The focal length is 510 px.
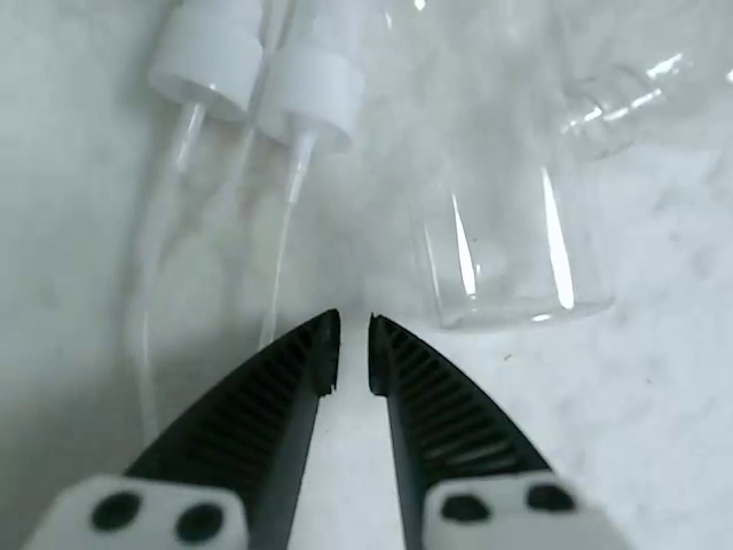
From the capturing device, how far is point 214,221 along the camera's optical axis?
0.129m

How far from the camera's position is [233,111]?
12.4cm

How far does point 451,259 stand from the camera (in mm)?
135

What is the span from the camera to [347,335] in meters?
0.133

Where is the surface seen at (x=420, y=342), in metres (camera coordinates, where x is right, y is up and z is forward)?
(0.009, -0.015, 0.118)

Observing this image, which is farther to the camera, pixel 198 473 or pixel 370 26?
pixel 370 26

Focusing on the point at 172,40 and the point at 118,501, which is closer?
the point at 118,501

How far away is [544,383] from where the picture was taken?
0.138m

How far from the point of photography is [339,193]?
0.435 ft

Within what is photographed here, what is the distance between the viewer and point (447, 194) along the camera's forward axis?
13.5cm

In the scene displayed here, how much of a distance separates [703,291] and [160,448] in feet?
0.458

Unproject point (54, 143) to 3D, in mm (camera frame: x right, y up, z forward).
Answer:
(-79, 32, 125)

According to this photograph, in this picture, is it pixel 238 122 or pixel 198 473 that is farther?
pixel 238 122

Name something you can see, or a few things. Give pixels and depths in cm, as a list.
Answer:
- spray tops [305, 93]: 12.1 cm

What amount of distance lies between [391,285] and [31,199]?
0.090 meters

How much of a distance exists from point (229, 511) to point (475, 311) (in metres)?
0.082

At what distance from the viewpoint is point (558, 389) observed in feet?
0.453

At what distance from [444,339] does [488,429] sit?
44 mm
